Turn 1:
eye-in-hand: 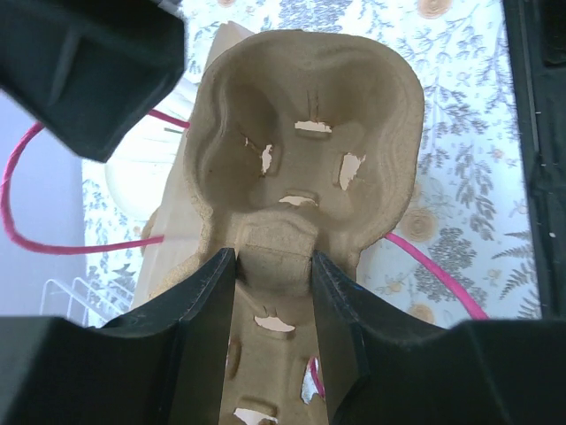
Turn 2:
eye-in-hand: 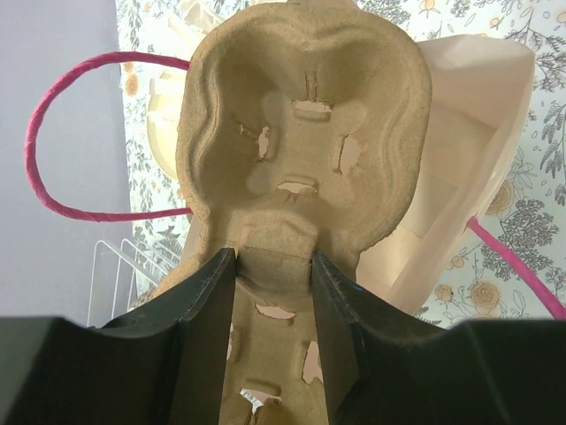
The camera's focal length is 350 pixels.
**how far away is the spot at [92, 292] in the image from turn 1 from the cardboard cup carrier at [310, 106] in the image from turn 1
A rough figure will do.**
A straight line from the cardboard cup carrier at [310, 106] in the image from turn 1 to the spot at [92, 292] in the image from turn 1 would be 626 millimetres long.

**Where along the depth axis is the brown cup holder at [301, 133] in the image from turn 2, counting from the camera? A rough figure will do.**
From where the picture was taken, the brown cup holder at [301, 133] in the image from turn 2 is about 186 millimetres away.

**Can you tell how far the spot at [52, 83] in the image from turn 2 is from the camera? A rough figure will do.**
In camera coordinates, the spot at [52, 83] in the image from turn 2 has a depth of 572 millimetres.

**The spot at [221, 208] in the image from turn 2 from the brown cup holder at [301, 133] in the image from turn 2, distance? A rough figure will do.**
The estimated distance from the brown cup holder at [301, 133] in the image from turn 2 to the spot at [221, 208] in the image from turn 2 is 65 millimetres.

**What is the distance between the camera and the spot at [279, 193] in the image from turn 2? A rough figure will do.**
The spot at [279, 193] in the image from turn 2 lies at roughly 181 millimetres from the camera.

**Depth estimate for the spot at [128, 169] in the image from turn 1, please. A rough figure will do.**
The spot at [128, 169] in the image from turn 1 has a depth from the camera of 602 millimetres.

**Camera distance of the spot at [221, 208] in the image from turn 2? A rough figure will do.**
The camera is separated from the spot at [221, 208] in the image from turn 2 by 153 millimetres.

